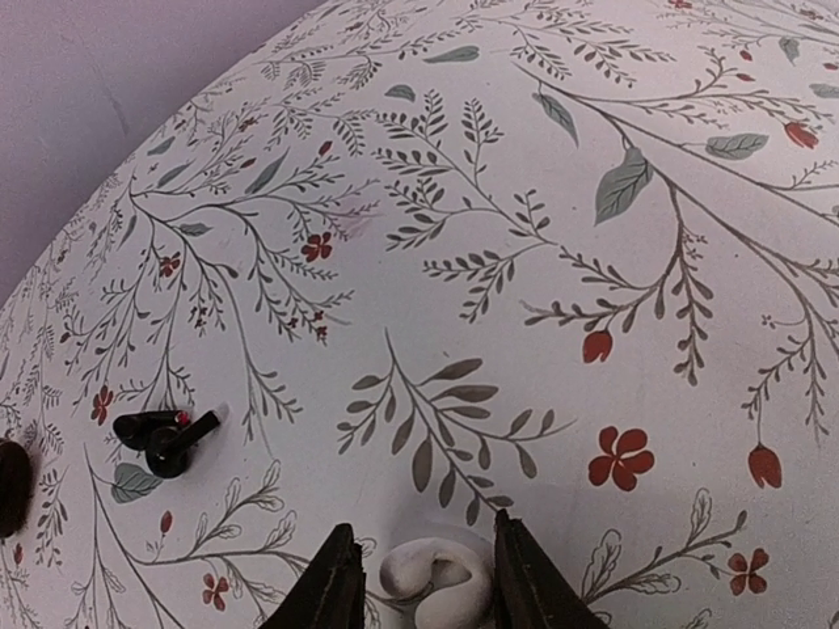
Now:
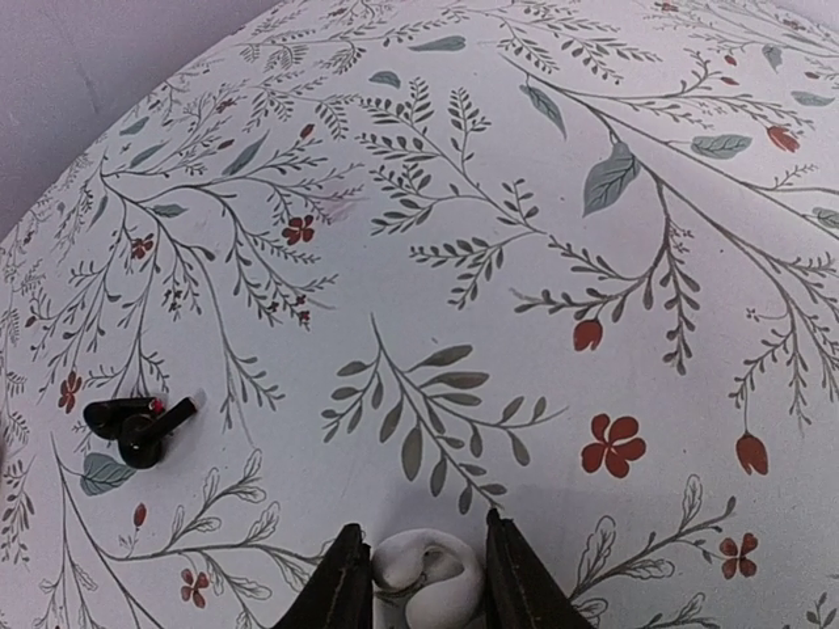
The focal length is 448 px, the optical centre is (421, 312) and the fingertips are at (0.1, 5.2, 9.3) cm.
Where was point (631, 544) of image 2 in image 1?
[636, 558]
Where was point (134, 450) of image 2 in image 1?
[160, 460]
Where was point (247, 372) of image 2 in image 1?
[267, 386]
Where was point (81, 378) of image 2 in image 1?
[113, 391]
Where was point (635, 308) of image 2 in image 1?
[646, 318]
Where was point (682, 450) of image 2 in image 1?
[691, 463]
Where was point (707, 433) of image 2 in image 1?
[718, 445]
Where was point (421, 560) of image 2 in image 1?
[429, 568]
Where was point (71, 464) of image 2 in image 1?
[102, 473]
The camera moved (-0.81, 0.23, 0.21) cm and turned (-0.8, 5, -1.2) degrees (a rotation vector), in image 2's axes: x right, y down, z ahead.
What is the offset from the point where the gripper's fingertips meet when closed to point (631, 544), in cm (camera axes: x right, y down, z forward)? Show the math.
In image 1: (636, 558)
Lens distortion: large, but it has little effect on this depth
Without the rotation = (636, 558) rotated by (0.8, -5, 1.2) degrees = (584, 545)
Disparity in x = 584 - 631 = -47 px
Pixels from centre = 584 - 421 = 163 px
Depth = (focal length * move right - pixels from centre * move ahead) / disparity = (448 * (-0.81) - 163 * 0.21) / (-47) = (-362.88 - 34.23) / (-47) = -397.11 / (-47) = 8.4 cm
Right of the camera: about 4.8 cm
Down from the camera: about 5.3 cm
From the fingertips = (right, down, depth) - fingertips = (4.8, 5.3, 8.4) - (0.1, 5.2, 9.3) = (4.7, 0.1, -0.9) cm
Would closing now pinch that exact spot? maybe
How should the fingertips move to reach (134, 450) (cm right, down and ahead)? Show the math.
In image 1: (160, 460)
Lens distortion: too large to triangulate
Estimated depth: about 11.8 cm
Right of the camera: about -9.2 cm
Down from the camera: about 4.4 cm
From the fingertips = (right, down, depth) - fingertips = (-9.2, 4.4, 11.8) - (0.1, 5.2, 9.3) = (-9.3, -0.8, 2.5) cm
Would closing now pinch that exact spot? no
